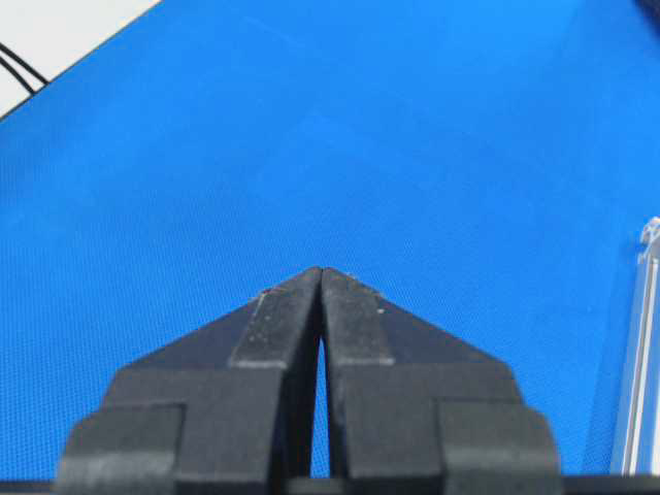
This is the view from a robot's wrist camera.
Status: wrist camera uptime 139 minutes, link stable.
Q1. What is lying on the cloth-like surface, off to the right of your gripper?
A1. A long, pale, see-through strip is lying there.

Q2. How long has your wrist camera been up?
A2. My wrist camera has been up for 139 minutes.

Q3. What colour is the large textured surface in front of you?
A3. Bright blue

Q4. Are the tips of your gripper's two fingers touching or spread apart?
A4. Touching

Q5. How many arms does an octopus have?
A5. Eight arms

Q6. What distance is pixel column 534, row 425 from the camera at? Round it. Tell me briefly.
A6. Approximately 8 centimetres.

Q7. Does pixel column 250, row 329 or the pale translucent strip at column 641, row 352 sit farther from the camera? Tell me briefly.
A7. That would be the pale translucent strip at column 641, row 352.

